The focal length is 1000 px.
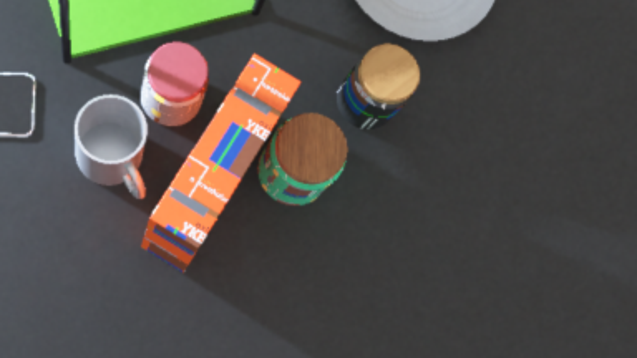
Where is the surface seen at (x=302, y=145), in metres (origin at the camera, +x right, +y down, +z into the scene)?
(-0.018, -0.038, 1.111)

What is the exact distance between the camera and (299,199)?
1.174 m

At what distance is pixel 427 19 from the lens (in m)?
1.300

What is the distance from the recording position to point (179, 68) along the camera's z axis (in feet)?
3.653

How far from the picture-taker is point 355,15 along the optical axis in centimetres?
128.9

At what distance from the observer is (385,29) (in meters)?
1.294

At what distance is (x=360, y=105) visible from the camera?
118.5 centimetres

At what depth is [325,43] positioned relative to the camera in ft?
4.170

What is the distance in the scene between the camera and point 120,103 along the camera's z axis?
3.624 ft
